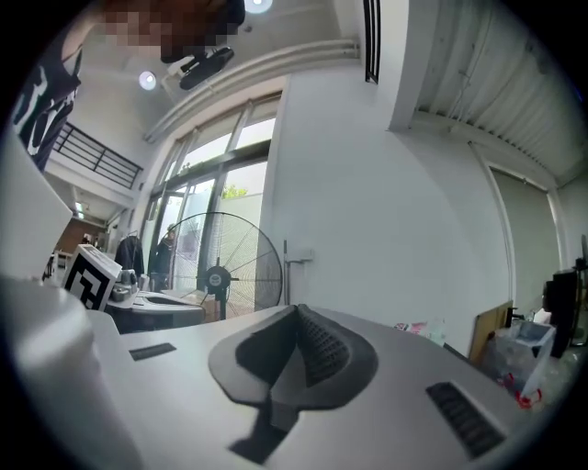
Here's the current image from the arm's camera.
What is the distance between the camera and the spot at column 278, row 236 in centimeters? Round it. 110cm
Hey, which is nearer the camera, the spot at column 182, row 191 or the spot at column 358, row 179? the spot at column 358, row 179
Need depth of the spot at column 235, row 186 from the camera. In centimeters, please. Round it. 184cm
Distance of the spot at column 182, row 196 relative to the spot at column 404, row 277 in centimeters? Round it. 335cm
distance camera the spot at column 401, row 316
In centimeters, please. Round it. 75cm
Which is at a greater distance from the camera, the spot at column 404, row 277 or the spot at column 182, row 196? the spot at column 182, row 196
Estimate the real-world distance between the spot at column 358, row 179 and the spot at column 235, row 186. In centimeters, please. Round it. 161cm
